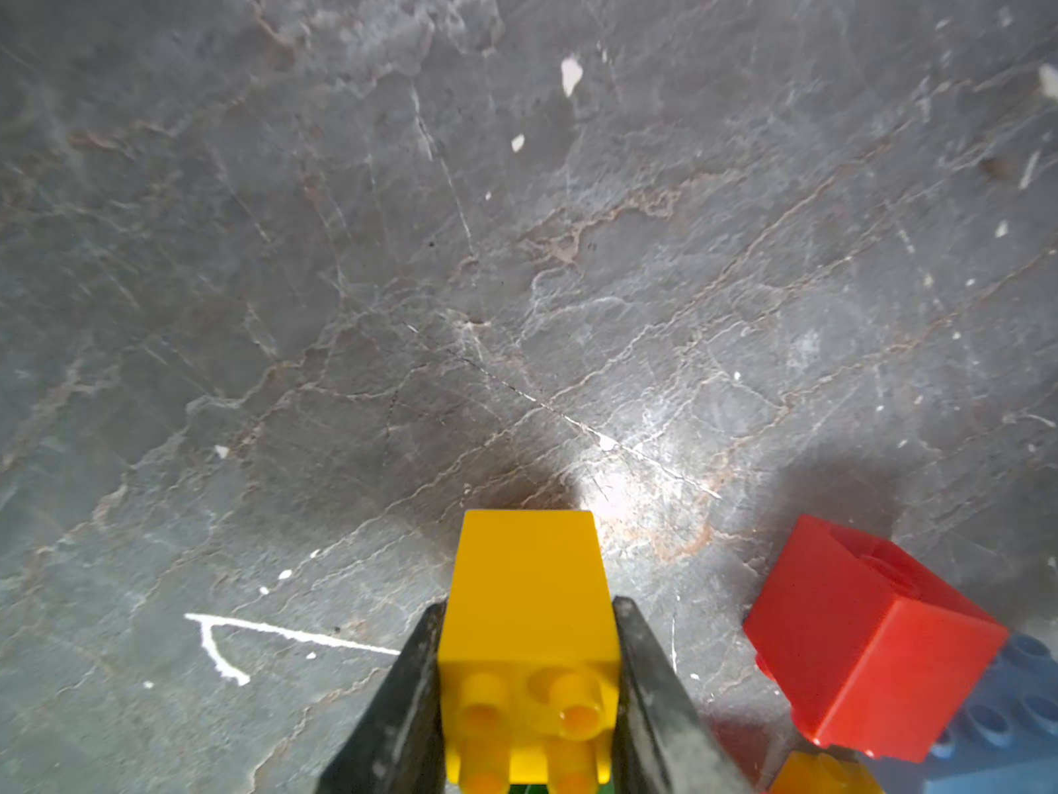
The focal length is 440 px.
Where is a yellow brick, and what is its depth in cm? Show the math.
Pixel: (528, 646)
Edge pixels: (438, 652), (619, 652)
Span in the image = 619 - 438 = 181 px
Actual span: about 2.9 cm
Distance from the camera = focal length * actual span / span in the image = 440 * 2.9 / 181 = 7.0 cm
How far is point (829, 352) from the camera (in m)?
0.114
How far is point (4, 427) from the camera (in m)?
0.100
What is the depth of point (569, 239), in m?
0.101
